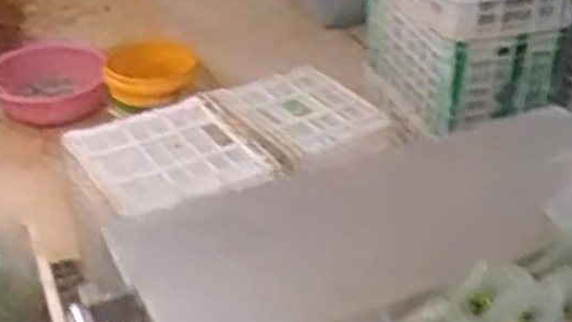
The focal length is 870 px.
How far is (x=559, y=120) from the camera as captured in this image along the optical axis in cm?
120.8

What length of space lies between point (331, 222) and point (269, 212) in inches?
3.49

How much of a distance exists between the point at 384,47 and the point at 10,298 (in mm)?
1545

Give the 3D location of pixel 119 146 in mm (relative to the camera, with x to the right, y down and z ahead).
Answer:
(-348, -28, 1906)

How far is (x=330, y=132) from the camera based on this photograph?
199.3 cm

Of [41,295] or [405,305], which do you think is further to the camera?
[41,295]

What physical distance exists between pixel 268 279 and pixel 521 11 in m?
1.516

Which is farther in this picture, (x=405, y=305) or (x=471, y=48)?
(x=471, y=48)

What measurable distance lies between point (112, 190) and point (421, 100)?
1.107m

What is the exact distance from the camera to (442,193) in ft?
3.860

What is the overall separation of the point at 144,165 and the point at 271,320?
0.799 m

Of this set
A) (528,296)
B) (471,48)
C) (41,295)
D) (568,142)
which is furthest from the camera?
(471,48)

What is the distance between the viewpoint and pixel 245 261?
3.754 feet

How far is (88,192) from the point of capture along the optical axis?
1.852 m

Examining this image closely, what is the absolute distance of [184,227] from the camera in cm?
116.7

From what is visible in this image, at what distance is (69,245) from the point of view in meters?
2.726

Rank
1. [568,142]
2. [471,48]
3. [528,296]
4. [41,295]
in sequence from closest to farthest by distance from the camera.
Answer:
1. [528,296]
2. [568,142]
3. [41,295]
4. [471,48]

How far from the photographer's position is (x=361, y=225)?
1.158 meters

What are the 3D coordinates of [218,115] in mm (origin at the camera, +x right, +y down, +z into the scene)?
(-154, -105, 2079)

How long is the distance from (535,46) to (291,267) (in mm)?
1509

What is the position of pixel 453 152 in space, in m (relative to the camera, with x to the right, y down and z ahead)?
(0.240, -0.013, 1.232)

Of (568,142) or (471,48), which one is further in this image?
(471,48)

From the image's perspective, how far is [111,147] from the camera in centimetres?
190.8
